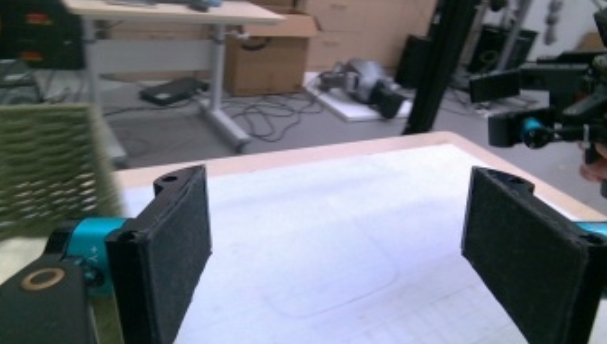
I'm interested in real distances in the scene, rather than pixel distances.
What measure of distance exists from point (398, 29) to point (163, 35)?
2.130m

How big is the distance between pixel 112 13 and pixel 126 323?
143.4cm

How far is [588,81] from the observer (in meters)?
0.277

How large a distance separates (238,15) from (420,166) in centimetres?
121.0

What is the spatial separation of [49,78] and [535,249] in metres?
2.770

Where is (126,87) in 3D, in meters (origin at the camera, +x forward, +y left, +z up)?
(2.383, 1.085, 0.520)

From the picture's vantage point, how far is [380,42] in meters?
3.340

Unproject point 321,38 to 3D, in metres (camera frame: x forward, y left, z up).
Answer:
(3.033, -0.138, 1.033)

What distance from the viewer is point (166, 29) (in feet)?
6.551

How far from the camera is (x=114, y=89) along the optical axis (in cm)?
233.5

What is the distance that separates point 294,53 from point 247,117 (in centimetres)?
61.4

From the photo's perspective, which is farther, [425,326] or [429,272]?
[429,272]

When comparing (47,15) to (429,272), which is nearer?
(429,272)

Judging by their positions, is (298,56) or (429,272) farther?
(298,56)

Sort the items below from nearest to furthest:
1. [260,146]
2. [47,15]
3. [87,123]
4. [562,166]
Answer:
[87,123], [260,146], [47,15], [562,166]

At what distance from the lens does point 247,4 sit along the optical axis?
1.807m

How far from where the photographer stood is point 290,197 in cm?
48.1

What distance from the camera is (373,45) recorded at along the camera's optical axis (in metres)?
3.326

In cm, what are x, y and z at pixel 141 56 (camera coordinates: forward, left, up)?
(181.0, 75.6, 53.7)

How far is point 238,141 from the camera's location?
1918 mm

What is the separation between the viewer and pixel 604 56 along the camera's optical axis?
0.904 ft

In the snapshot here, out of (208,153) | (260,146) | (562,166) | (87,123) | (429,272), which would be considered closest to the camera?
(87,123)

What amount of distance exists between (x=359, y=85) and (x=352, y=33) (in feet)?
2.421
